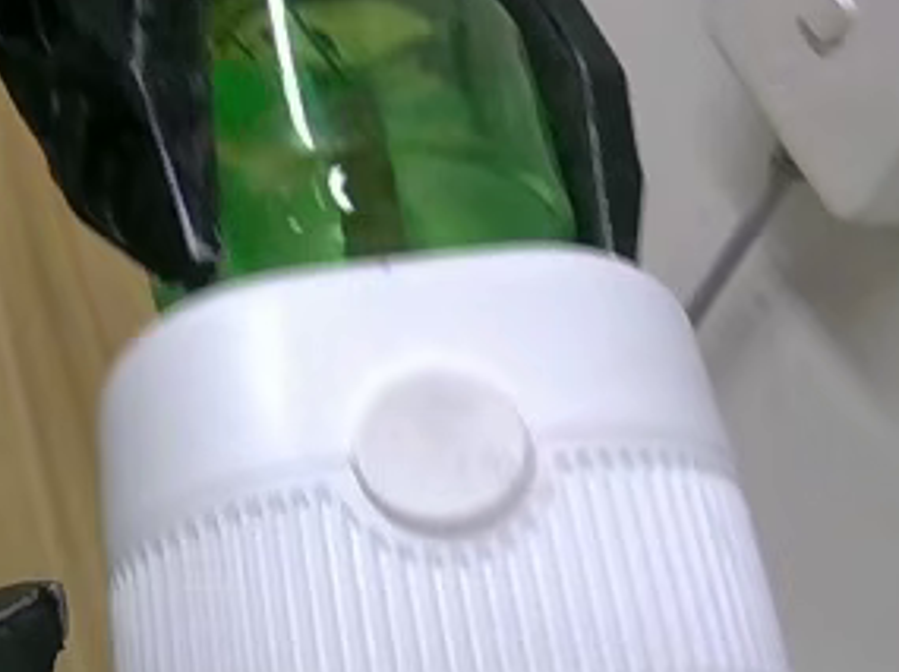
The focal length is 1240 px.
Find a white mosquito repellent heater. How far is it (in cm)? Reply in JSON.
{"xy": [443, 616], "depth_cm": 8.7}
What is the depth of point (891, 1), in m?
0.25
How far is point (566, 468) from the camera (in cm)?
9.4
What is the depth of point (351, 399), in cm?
9.5
